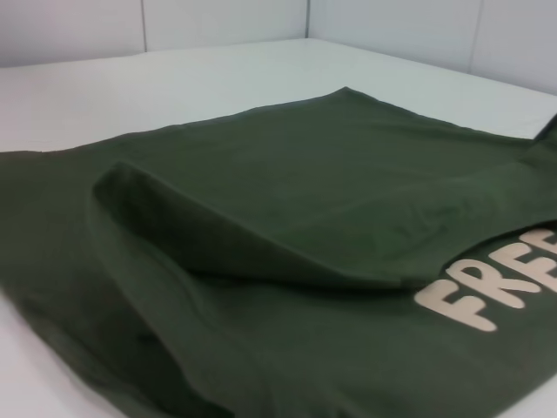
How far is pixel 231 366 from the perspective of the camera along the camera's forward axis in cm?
25.3

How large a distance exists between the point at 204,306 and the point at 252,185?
0.577 feet

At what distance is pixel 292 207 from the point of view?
414mm

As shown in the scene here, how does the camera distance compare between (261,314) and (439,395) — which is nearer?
(439,395)

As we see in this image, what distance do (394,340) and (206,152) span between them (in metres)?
0.294

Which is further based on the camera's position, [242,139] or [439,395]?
[242,139]

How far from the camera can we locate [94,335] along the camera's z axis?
273 millimetres

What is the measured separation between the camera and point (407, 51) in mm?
989

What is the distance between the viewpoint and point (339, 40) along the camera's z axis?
1100 mm

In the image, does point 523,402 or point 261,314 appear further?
point 261,314

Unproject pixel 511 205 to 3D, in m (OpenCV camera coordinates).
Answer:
(0.187, -0.005, 0.420)

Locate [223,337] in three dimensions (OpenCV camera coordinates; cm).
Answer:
(-2.5, 6.4, 27.0)

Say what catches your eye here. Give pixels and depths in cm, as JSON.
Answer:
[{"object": "letters", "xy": [496, 292], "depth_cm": 32.1}]

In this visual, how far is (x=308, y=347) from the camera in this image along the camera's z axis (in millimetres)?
271

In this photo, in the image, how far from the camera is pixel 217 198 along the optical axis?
0.423 metres

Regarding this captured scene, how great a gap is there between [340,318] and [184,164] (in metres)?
0.248

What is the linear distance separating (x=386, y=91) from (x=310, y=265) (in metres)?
0.523

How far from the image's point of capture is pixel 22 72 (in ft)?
2.505
